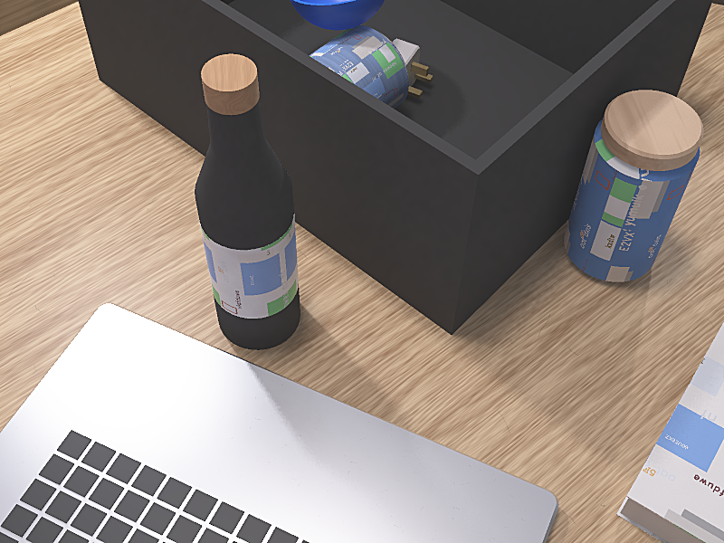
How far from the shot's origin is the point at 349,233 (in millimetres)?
700

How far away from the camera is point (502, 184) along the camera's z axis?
59.2 cm

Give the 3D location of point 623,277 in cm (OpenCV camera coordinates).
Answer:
(19.4, 0.4, 70.6)

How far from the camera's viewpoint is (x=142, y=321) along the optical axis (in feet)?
2.22

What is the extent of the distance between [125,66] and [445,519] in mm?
455

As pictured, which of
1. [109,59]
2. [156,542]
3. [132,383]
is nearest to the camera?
[156,542]

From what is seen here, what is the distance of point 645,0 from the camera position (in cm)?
75.4

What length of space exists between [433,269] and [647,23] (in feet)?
0.71

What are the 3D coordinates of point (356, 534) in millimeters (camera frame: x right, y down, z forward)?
(-4, 162, 584)

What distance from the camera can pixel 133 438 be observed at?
2.036 ft

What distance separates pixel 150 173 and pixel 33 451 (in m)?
0.26

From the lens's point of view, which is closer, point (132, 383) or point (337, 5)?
point (132, 383)

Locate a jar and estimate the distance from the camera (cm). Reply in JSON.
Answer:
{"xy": [633, 184], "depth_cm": 62.8}

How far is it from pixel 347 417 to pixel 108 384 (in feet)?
0.54

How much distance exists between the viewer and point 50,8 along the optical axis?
3.396 feet

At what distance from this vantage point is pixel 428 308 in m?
0.69

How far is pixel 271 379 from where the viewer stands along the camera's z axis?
64.9cm

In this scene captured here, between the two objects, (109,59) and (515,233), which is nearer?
(515,233)
